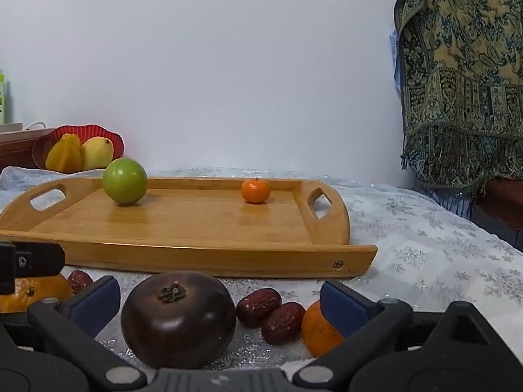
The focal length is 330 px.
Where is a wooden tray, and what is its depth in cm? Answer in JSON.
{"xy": [189, 223], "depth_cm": 35.8}
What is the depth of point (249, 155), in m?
0.828
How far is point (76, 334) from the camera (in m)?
0.070
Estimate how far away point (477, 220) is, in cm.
60.4
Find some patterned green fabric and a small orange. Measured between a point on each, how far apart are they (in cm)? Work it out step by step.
Patterned green fabric: pixel (477, 46), depth ≈ 59.5 cm
Small orange: pixel (255, 191), depth ≈ 41.5 cm
Gap across the image ≈ 73.4 cm
Depth gap = 59.5 - 41.5 = 18.0 cm
Distance = sqrt(gap across the image^2 + depth gap^2) = sqrt(73.4^2 + 18.0^2) = 75.6 cm
